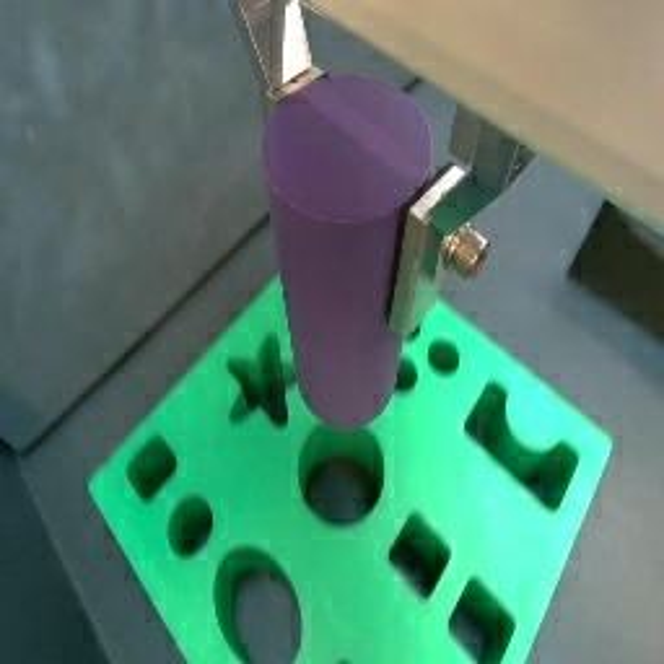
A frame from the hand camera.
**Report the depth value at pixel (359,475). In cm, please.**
29

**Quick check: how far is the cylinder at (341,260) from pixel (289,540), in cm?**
16

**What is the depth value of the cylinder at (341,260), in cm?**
11

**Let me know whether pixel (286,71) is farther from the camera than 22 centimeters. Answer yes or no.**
No

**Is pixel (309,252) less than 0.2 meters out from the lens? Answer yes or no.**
Yes

